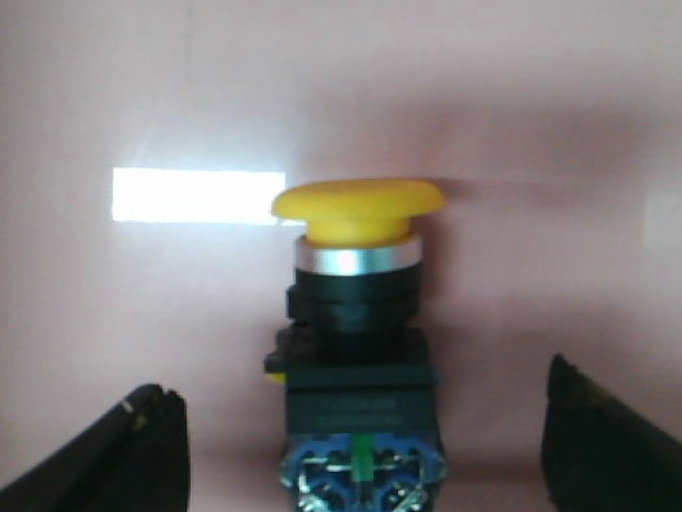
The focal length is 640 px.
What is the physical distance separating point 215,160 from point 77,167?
34 mm

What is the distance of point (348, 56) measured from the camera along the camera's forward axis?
155mm

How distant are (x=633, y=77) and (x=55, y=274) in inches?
5.95

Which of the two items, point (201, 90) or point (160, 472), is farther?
point (201, 90)

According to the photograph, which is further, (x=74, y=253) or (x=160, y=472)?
(x=74, y=253)

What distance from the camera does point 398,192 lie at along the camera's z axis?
12.9 cm

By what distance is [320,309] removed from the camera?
0.130 meters

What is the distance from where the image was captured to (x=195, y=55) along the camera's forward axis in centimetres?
15.5

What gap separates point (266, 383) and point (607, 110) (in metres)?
0.109

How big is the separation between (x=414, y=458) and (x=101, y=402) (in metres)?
0.084

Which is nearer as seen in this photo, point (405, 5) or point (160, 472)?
point (160, 472)

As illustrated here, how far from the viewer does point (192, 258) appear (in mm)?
161

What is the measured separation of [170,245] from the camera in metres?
0.161

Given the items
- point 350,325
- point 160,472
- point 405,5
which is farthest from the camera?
point 405,5

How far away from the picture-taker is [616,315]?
0.163 m

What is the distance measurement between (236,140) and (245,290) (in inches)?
1.47

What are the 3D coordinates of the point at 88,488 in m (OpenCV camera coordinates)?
(-0.032, 0.030, 0.083)

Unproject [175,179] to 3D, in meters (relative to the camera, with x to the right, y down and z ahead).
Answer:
(-0.041, -0.019, 0.159)

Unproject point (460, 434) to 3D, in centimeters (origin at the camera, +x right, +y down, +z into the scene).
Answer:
(3.1, 4.6, 16.5)

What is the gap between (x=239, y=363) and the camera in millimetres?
164

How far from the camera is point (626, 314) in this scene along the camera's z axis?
163 mm

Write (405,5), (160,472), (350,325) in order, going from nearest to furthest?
(160,472) < (350,325) < (405,5)

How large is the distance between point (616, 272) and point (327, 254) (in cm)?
8.1
